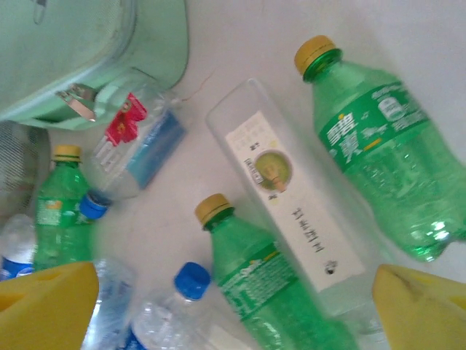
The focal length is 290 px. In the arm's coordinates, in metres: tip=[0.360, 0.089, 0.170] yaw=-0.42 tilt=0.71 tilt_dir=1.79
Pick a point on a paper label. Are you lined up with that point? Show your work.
Paper label: pixel (324, 253)
Where the gripper would land if it went straight down: (305, 239)
Gap right in the image ≈ 0.011 m
Gap up in the image ≈ -0.007 m
Image right, in the arm's axes = (cos(yaw), sin(yaw)) = (cos(-0.42), sin(-0.42)) = (0.913, -0.408)
Image up, in the arm's axes = (-sin(yaw), cos(yaw)) = (0.408, 0.913)
Move = gap right * image right + gap up * image up = 0.011 * (0.913, -0.408) + (-0.007) * (0.408, 0.913) = (0.007, -0.011) m
Goal = tip + move = (0.360, 0.089) + (0.007, -0.011) = (0.367, 0.078) m
Distance to move = sqrt(0.007^2 + (-0.011)^2) = 0.013 m
Lined up (within 0.02 m)? 0.013 < 0.02, so yes
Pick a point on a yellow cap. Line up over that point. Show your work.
Yellow cap: pixel (317, 45)
Where the gripper would land if it went straight down: (305, 239)
Gap right in the image ≈ 0.008 m
Gap up in the image ≈ 0.133 m
Image right, in the arm's axes = (cos(yaw), sin(yaw)) = (cos(-0.42), sin(-0.42)) = (0.913, -0.408)
Image up, in the arm's axes = (-sin(yaw), cos(yaw)) = (0.408, 0.913)
Move = gap right * image right + gap up * image up = 0.008 * (0.913, -0.408) + 0.133 * (0.408, 0.913) = (0.062, 0.118) m
Goal = tip + move = (0.360, 0.089) + (0.062, 0.118) = (0.422, 0.207) m
Distance to move = sqrt(0.062^2 + 0.118^2) = 0.133 m
Lined up before the move (within 0.02 m)? 0.133 >= 0.02, so no
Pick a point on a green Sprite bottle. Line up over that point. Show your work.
Green Sprite bottle: pixel (371, 125)
Where the gripper would land if it went straight down: (305, 239)
Gap right in the image ≈ 0.041 m
Gap up in the image ≈ 0.069 m
Image right, in the arm's axes = (cos(yaw), sin(yaw)) = (cos(-0.42), sin(-0.42)) = (0.913, -0.408)
Image up, in the arm's axes = (-sin(yaw), cos(yaw)) = (0.408, 0.913)
Move = gap right * image right + gap up * image up = 0.041 * (0.913, -0.408) + 0.069 * (0.408, 0.913) = (0.066, 0.046) m
Goal = tip + move = (0.360, 0.089) + (0.066, 0.046) = (0.426, 0.135) m
Distance to move = sqrt(0.066^2 + 0.046^2) = 0.080 m
Lined up before the move (within 0.02 m)? 0.080 >= 0.02, so no
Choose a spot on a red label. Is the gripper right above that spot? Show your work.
Red label: pixel (121, 129)
Where the gripper would land if it went straight down: (305, 239)
Gap right in the image ≈ -0.173 m
Gap up in the image ≈ 0.091 m
Image right, in the arm's axes = (cos(yaw), sin(yaw)) = (cos(-0.42), sin(-0.42)) = (0.913, -0.408)
Image up, in the arm's axes = (-sin(yaw), cos(yaw)) = (0.408, 0.913)
Move = gap right * image right + gap up * image up = -0.173 * (0.913, -0.408) + 0.091 * (0.408, 0.913) = (-0.121, 0.154) m
Goal = tip + move = (0.360, 0.089) + (-0.121, 0.154) = (0.239, 0.243) m
Distance to move = sqrt((-0.121)^2 + 0.154^2) = 0.196 m
Lined up (within 0.02 m)? 0.196 >= 0.02, so no
